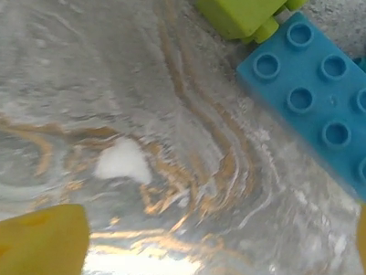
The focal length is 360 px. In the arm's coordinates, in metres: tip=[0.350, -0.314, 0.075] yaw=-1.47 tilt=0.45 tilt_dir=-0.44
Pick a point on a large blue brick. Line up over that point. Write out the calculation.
Large blue brick: pixel (336, 118)
Spot straight below the gripper: (190, 168)
Gap right in the image ≈ 0.045 m
Gap up in the image ≈ 0.024 m
Image right, in the arm's axes = (cos(yaw), sin(yaw)) = (cos(-1.47), sin(-1.47)) = (0.101, -0.995)
Image up, in the arm's axes = (-sin(yaw), cos(yaw)) = (0.995, 0.101)
Move = gap right * image right + gap up * image up = 0.045 * (0.101, -0.995) + 0.024 * (0.995, 0.101) = (0.028, -0.042) m
Target = tip + move = (0.350, -0.314) + (0.028, -0.042) = (0.378, -0.356) m
Distance to move = sqrt(0.028^2 + (-0.042)^2) = 0.050 m
Lined up before the move (within 0.02 m)? 0.050 >= 0.02, so no
